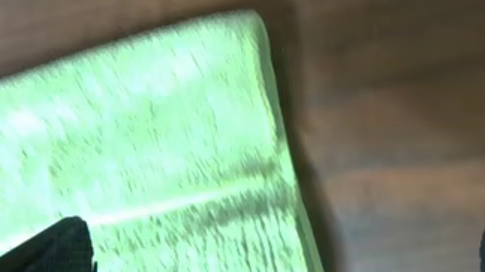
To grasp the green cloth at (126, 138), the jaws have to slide left.
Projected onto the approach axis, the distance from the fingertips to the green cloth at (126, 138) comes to 3.2 inches.
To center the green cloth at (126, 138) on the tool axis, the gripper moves 2.2 inches to the left and 0.9 inches down.
